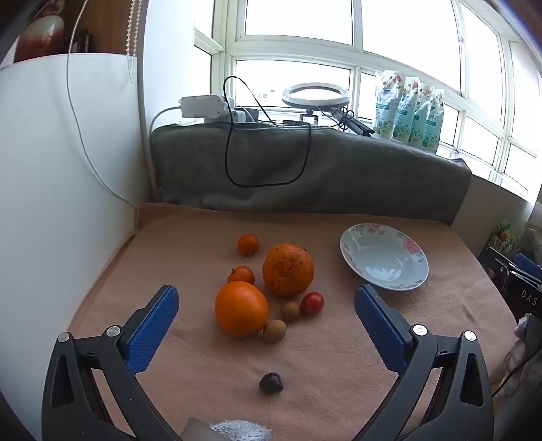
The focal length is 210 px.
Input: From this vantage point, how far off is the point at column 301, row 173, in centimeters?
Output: 38.2 centimeters
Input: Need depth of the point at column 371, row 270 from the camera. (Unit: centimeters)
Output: 33.1 centimeters
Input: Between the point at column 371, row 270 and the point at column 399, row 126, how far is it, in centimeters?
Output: 47.8 centimeters
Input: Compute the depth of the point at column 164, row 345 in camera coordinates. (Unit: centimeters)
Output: 20.9 centimeters
